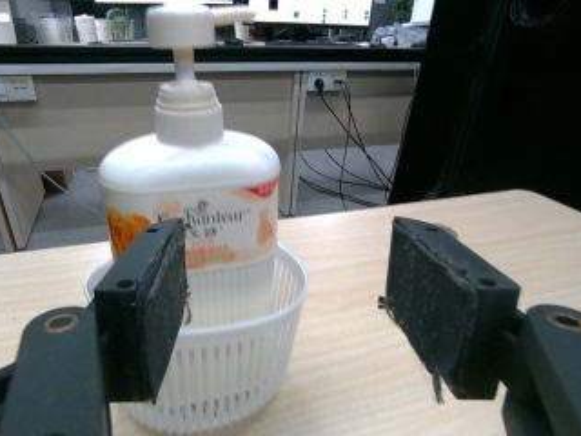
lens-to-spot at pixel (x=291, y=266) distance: 283 mm
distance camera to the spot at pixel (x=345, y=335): 355 mm
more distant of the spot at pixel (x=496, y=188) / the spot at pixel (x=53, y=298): The spot at pixel (x=496, y=188)
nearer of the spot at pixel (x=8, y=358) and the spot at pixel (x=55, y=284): The spot at pixel (x=8, y=358)
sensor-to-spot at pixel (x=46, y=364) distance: 53 mm
